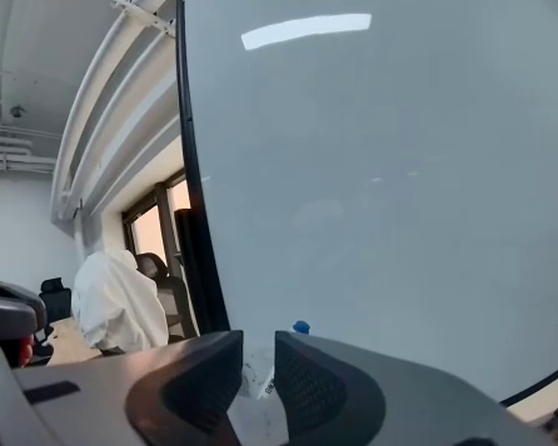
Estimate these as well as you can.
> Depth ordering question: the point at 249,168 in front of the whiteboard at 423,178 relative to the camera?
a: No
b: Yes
a
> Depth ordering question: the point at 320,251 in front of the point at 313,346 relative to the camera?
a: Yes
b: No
b
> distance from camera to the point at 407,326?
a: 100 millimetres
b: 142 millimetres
b
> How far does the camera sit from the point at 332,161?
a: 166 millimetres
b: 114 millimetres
a
